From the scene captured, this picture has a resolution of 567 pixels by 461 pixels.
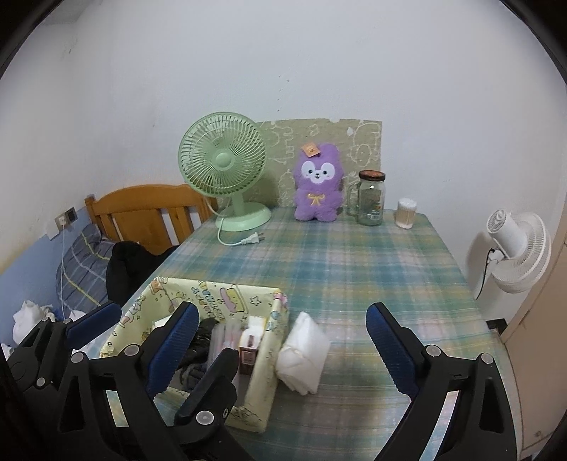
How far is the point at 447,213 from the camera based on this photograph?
58.4 centimetres

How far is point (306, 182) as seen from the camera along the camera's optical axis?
1.875 ft

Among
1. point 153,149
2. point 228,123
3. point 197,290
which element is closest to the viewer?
point 197,290

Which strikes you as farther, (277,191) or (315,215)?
(277,191)

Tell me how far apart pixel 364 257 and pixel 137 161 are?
3.029 ft

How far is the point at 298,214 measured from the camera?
0.610 m

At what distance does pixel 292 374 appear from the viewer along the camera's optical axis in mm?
196

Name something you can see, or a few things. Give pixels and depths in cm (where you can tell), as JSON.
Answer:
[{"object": "purple plush", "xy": [319, 188], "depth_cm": 56.0}, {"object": "white soft pack", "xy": [305, 351], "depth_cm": 21.7}, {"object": "green fan", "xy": [223, 167], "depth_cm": 46.3}, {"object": "white fan", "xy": [514, 248]}, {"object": "wooden headboard", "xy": [149, 213], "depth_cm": 83.9}, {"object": "glass jar", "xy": [370, 199]}]

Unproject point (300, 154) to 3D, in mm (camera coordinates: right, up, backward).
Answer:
(53, 253, -584)

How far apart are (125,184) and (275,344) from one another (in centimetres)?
102.3

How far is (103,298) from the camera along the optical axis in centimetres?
66.6

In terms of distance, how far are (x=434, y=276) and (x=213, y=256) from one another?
0.496m

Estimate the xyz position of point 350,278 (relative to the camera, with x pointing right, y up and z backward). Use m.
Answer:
(0.131, -0.066, -0.397)

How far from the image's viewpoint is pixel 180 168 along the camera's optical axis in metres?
0.461

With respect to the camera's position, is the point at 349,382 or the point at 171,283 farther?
the point at 171,283

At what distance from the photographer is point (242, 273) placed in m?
0.441

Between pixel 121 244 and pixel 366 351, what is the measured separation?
2.997 ft

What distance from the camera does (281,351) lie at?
21.2cm
